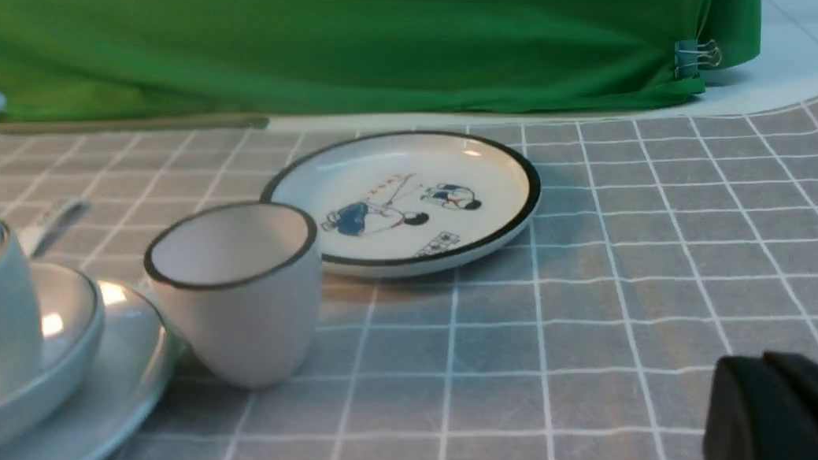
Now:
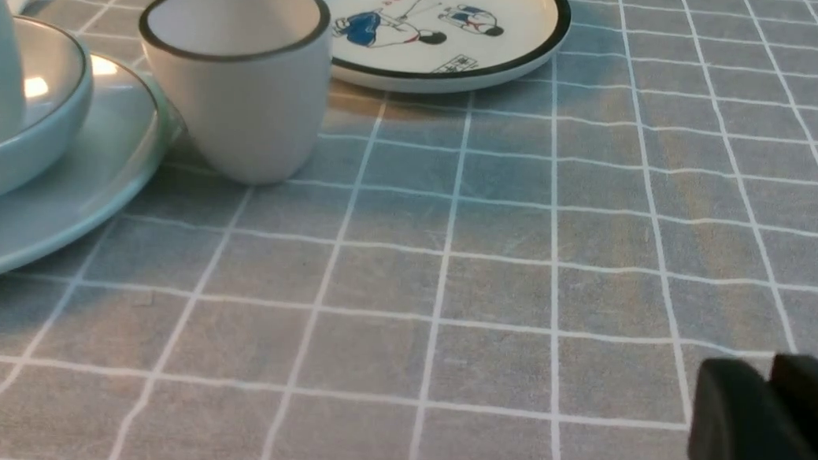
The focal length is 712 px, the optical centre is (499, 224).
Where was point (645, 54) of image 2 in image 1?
[614, 208]
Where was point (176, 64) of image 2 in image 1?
[179, 296]
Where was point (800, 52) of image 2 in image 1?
[760, 186]
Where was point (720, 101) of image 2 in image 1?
[690, 245]
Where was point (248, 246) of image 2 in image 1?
[254, 452]
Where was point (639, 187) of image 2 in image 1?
[623, 342]
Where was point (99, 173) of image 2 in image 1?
[112, 399]
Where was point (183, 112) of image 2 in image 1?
[187, 334]
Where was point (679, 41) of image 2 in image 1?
[645, 191]
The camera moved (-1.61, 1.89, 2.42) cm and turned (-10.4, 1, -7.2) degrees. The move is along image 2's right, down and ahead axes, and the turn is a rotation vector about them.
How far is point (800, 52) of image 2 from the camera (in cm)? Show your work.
In image 1: (760, 186)
Lens distortion: small
Without the rotation = (760, 186) rotated by (10.4, -1, 7.2) degrees = (763, 88)
Disparity in x = 763 - 800 = -37 px
Pixels from centre = 763 - 499 = 264 px
Depth = (focal length * move right - pixels from centre * move ahead) / disparity = (712 * (-1.61) - 264 * 2.42) / (-37) = (-1146.32 - 638.88) / (-37) = -1785.2 / (-37) = 48.2 cm
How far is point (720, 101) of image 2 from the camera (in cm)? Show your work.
In image 1: (690, 245)
Lens distortion: small
Without the rotation = (690, 245) rotated by (10.4, -1, 7.2) degrees = (682, 139)
Disparity in x = 682 - 720 = -38 px
Pixels from centre = 682 - 499 = 183 px
Depth = (focal length * move right - pixels from centre * move ahead) / disparity = (712 * (-1.61) - 183 * 2.42) / (-38) = (-1146.32 - 442.86) / (-38) = -1589.18 / (-38) = 41.8 cm
